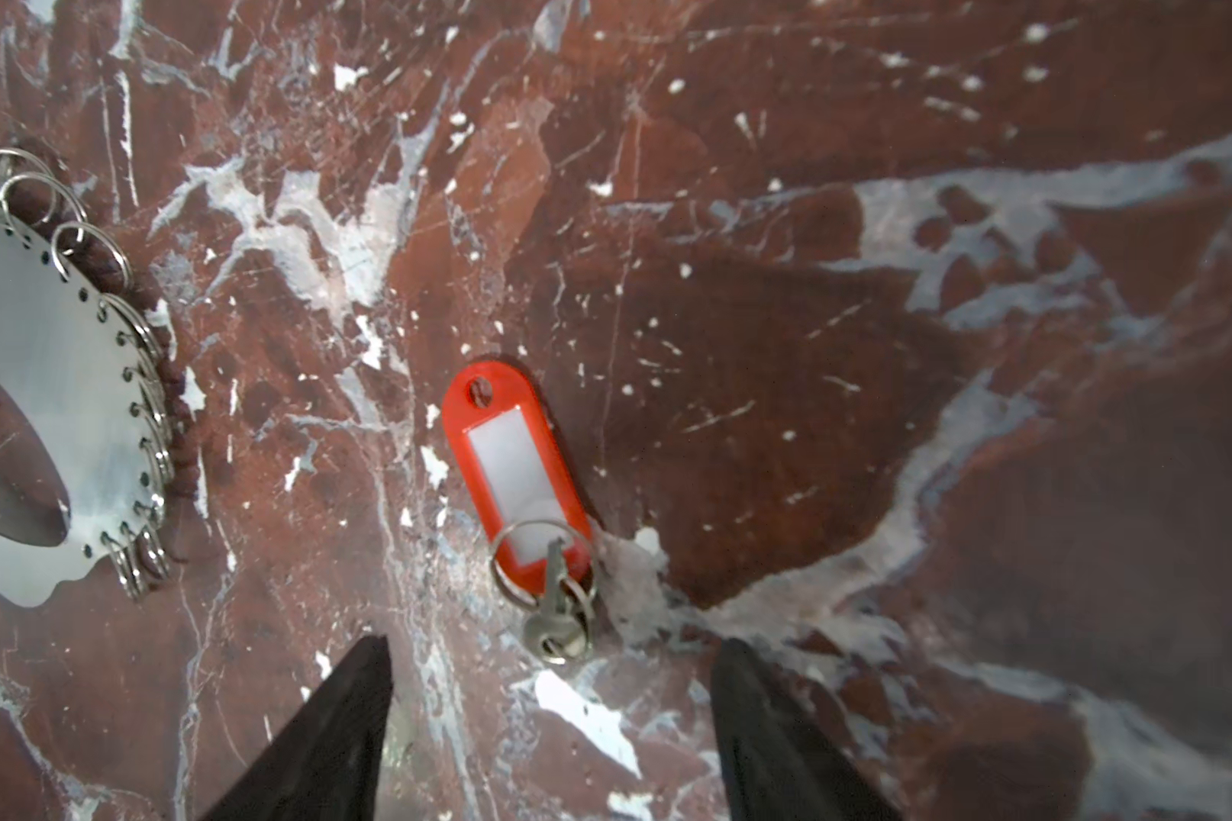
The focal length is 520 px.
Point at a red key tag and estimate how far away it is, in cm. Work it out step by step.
Position in the image: (498, 434)
Endpoints: (471, 364), (547, 552)
Size in pixels = sqrt((547 - 471)^2 + (552 - 364)^2) = 203 px
Real size ≈ 4.1 cm
Distance from the camera = focal length * real size / size in pixels = 520 * 4.1 / 203 = 10.5 cm
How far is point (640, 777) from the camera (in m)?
0.110
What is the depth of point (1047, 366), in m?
0.078
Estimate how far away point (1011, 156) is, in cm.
7.8
